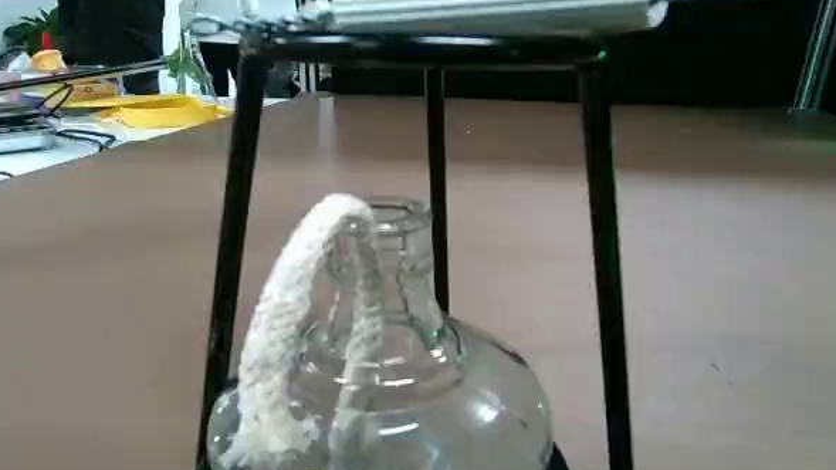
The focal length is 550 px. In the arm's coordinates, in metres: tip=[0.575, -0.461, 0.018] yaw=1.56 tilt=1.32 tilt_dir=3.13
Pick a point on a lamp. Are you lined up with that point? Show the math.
Lamp: pixel (389, 445)
Going straight down, the gripper lands at: (392, 446)
Error right in the image: about 0.002 m
Error up in the image: about -0.032 m
Image right, in the arm's axes = (cos(yaw), sin(yaw)) = (cos(1.56), sin(1.56)) = (0.011, 1.000)
Image up, in the arm's axes = (-sin(yaw), cos(yaw)) = (-1.000, 0.011)
Move = error right * image right + error up * image up = 0.002 * (0.011, 1.000) + (-0.032) * (-1.000, 0.011) = (0.032, 0.002) m
Target = tip + move = (0.575, -0.461) + (0.032, 0.002) = (0.607, -0.459) m
Distance to move = sqrt(0.032^2 + 0.002^2) = 0.032 m
Lined up (within 0.02 m)? 0.032 >= 0.02, so no
